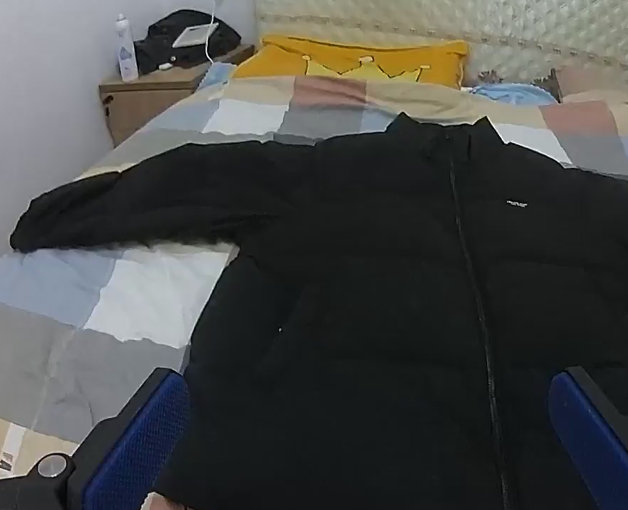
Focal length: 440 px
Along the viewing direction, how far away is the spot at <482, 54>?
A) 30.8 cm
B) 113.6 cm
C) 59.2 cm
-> B) 113.6 cm
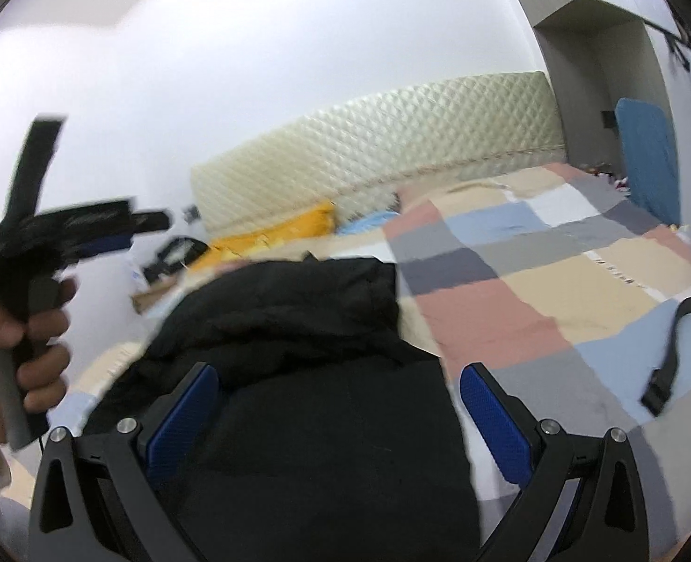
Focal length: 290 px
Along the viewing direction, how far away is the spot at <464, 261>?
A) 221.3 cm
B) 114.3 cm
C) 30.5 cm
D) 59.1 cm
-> D) 59.1 cm
